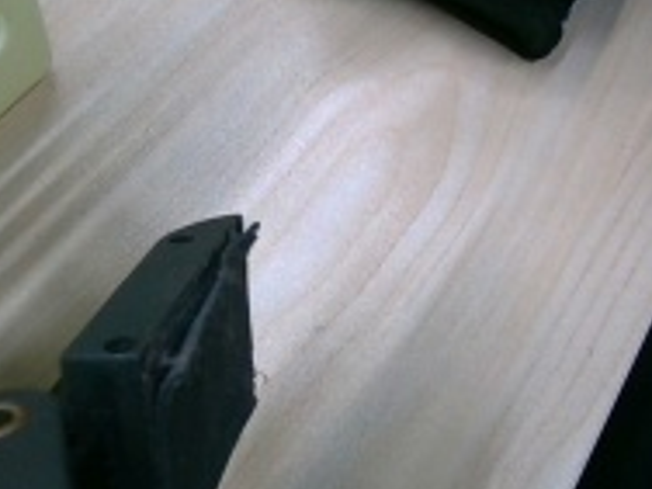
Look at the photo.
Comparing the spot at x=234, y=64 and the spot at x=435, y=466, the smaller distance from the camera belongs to the spot at x=435, y=466.
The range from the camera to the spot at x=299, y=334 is 13.4cm.
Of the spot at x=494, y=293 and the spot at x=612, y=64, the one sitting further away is the spot at x=612, y=64.
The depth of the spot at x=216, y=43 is 16.1cm.
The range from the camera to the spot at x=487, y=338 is 13.6cm.
